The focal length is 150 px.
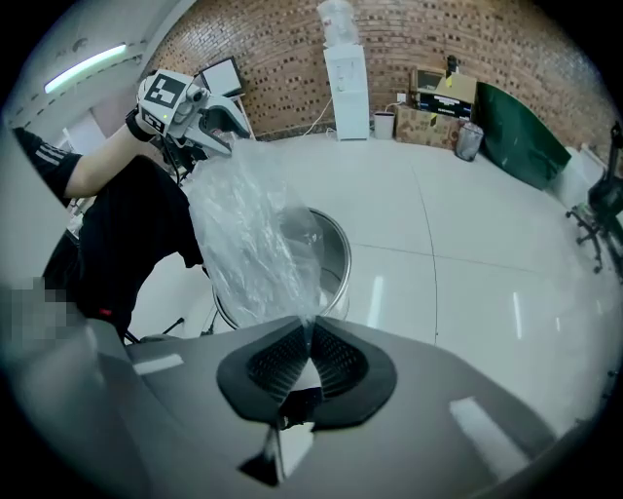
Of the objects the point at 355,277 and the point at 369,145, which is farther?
the point at 369,145

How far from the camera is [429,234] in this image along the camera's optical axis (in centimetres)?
51.2

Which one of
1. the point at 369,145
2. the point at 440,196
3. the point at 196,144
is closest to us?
the point at 196,144

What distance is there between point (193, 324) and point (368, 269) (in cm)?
76.0

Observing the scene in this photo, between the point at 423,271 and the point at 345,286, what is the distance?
0.435m

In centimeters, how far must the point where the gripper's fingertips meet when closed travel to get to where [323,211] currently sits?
63.8

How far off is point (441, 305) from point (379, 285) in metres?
0.221

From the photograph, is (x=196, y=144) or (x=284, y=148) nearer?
(x=196, y=144)

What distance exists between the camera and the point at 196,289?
58.7 centimetres

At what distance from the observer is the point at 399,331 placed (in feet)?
1.170

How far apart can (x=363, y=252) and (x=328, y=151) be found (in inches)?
41.05

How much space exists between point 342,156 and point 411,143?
705mm

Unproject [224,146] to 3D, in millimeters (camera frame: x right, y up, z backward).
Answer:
(-155, 173, -209)

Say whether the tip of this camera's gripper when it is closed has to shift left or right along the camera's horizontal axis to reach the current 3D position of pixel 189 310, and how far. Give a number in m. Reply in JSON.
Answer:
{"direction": "left", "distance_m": 0.562}

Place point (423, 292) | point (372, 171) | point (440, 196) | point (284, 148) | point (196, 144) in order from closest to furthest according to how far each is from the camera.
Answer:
point (196, 144), point (423, 292), point (440, 196), point (372, 171), point (284, 148)

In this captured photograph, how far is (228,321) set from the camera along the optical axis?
186mm

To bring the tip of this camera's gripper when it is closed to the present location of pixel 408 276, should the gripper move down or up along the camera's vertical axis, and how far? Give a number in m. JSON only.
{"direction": "down", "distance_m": 0.055}

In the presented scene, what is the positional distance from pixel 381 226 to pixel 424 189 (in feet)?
1.341

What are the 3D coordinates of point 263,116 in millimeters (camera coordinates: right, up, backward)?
(-652, 1724, -1550)

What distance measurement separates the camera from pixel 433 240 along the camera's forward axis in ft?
1.617

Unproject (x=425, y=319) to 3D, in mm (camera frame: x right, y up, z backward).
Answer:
(347, -227, -354)

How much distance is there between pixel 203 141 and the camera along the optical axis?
0.618 ft

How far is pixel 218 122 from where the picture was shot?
209 mm

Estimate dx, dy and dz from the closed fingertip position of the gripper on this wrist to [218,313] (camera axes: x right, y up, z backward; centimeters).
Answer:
(-37.0, -22.4, -39.8)

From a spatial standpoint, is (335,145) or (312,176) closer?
(312,176)

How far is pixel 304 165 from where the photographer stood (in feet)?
3.497

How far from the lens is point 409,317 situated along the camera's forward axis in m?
0.372
